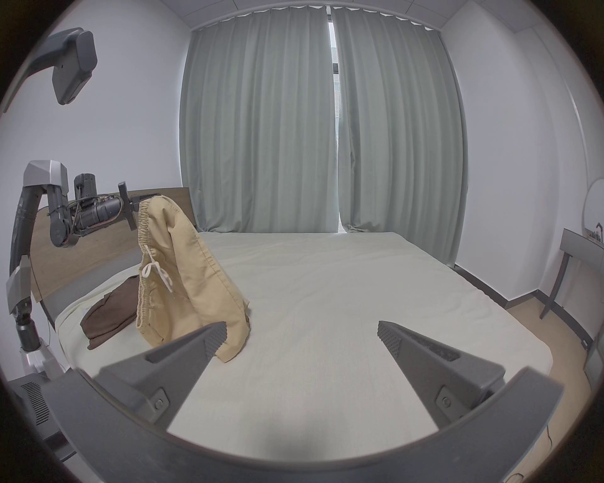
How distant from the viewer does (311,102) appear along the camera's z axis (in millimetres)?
1119

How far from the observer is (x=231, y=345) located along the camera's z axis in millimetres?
339

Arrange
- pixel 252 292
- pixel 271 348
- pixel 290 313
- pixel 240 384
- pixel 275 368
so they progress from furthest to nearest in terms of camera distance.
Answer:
pixel 252 292 > pixel 290 313 > pixel 271 348 > pixel 275 368 > pixel 240 384

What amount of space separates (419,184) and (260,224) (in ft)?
4.960

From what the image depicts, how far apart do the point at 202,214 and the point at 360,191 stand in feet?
5.011

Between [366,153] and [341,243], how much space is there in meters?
0.780

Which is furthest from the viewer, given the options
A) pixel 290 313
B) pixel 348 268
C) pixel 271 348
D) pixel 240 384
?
pixel 348 268

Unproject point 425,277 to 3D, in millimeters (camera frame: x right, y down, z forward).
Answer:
(580, 167, 643)

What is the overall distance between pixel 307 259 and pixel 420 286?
57.3cm

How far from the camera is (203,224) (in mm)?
1511

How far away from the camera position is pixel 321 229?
58.09 inches

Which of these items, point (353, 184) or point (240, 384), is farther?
point (353, 184)

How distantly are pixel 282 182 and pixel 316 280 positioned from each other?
0.979 meters

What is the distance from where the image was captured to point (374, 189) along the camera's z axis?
4.261ft

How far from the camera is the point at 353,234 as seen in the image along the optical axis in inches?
54.15

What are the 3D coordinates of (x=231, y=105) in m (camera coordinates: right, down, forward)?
(-0.646, -1.249, 1.147)

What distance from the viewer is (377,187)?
129.2 cm

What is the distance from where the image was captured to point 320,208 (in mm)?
1420

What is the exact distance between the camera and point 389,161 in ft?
3.985

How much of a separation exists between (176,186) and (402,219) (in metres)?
2.195

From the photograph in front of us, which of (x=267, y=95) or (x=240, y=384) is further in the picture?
(x=267, y=95)

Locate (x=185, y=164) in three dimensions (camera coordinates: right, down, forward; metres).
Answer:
(-1.134, -0.755, 1.297)

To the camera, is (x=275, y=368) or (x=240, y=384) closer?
(x=240, y=384)
